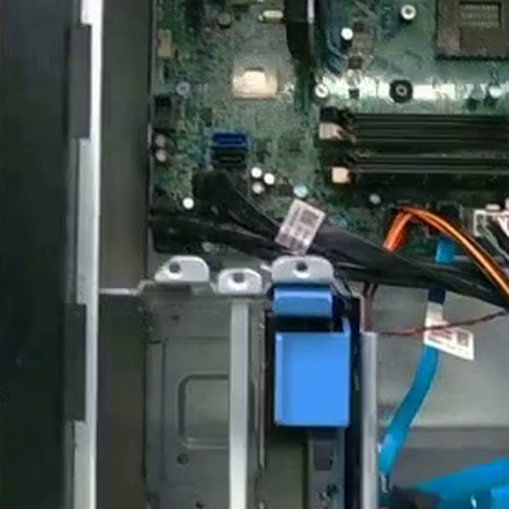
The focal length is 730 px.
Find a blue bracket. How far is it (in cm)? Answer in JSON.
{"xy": [314, 360], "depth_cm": 20.6}
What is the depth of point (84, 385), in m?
0.194
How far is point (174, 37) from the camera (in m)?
0.347
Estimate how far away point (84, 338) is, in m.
0.194
